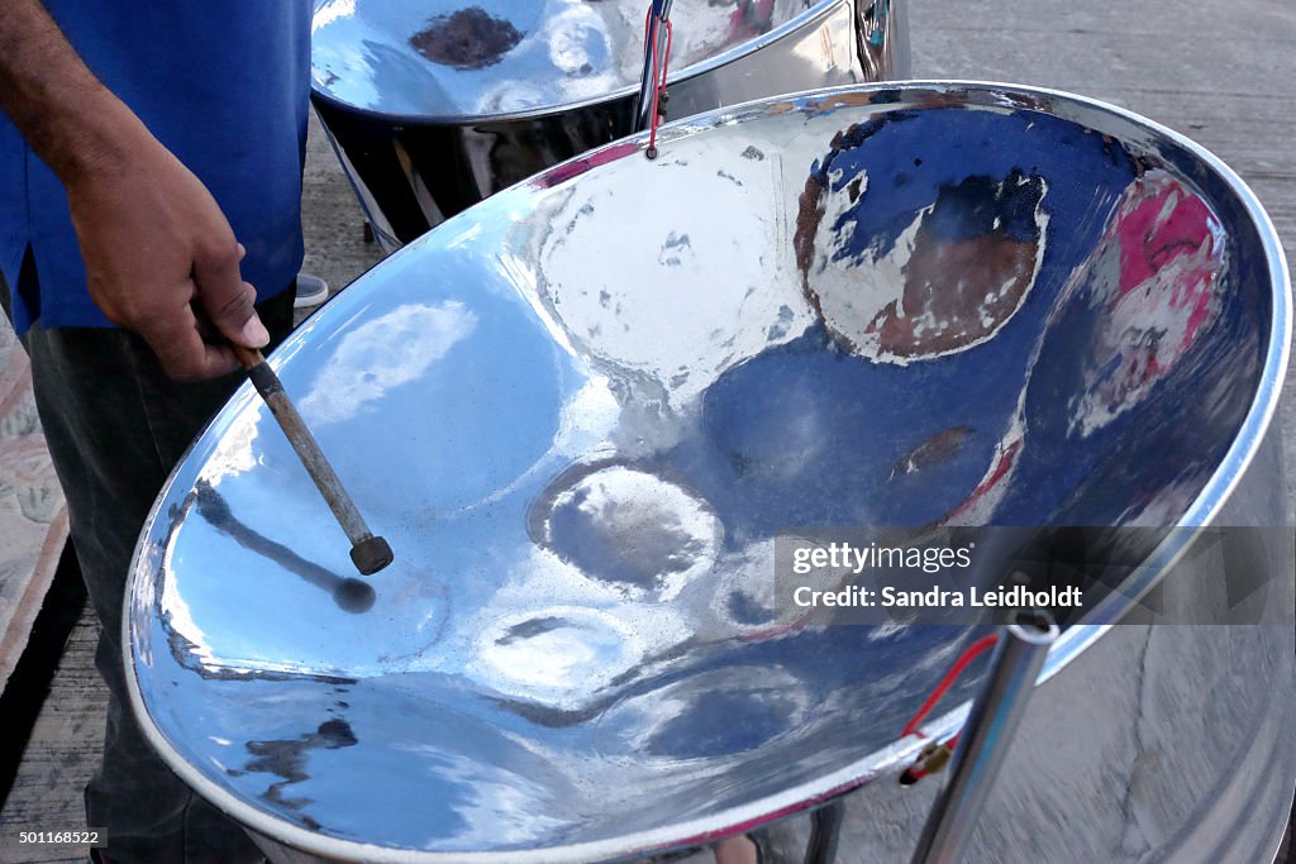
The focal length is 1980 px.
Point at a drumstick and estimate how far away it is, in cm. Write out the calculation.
Position in the image: (315, 464)
Opposite edges: (232, 342), (380, 568)
Size in pixels = √((380 − 232)² + (568 − 342)²) = 270 px
Real size ≈ 14.4 cm
Distance from the camera = focal length × real size ÷ size in pixels = 1980 × 14.4 ÷ 270 = 105.6 cm
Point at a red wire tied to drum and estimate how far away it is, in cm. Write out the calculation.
Position in the image: (656, 77)
Opposite edges: (653, 158), (654, 4)
Size in pixels = √((654 − 653)² + (158 − 4)²) = 154 px
Real size ≈ 9.6 cm
Distance from the camera = focal length × real size ÷ size in pixels = 1980 × 9.6 ÷ 154 = 123.4 cm
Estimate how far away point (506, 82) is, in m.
1.62
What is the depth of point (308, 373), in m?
1.12
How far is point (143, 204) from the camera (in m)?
0.98
